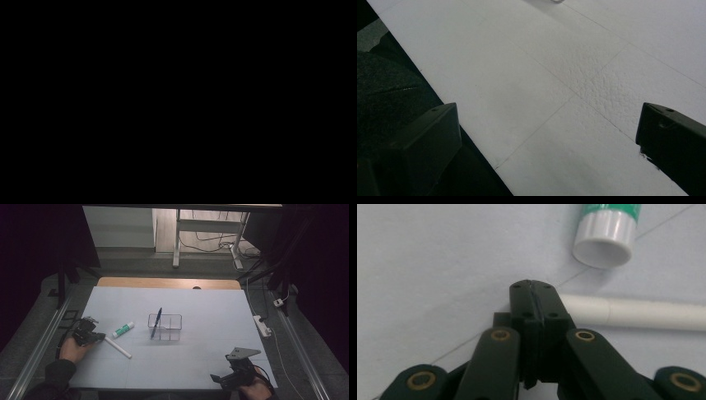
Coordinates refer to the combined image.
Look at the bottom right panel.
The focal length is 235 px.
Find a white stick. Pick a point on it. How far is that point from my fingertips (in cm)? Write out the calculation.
Where the fingertips would meet: pixel (523, 313), depth ≈ 10.8 cm
White stick: pixel (657, 312), depth ≈ 10.7 cm
Ahead = object depth − fingertip depth = 10.7 − 10.8 = -0.1 cm
Right of the fingertips ≈ 6.1 cm
Down from the fingertips ≈ 0.0 cm
Straight-line distance = √(ahead² + right² + down²) = √((-0.1)² + 6.1² + 0.0²) = 6.1 cm
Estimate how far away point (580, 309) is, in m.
0.103
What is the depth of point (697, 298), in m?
0.121
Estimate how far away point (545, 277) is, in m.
0.113
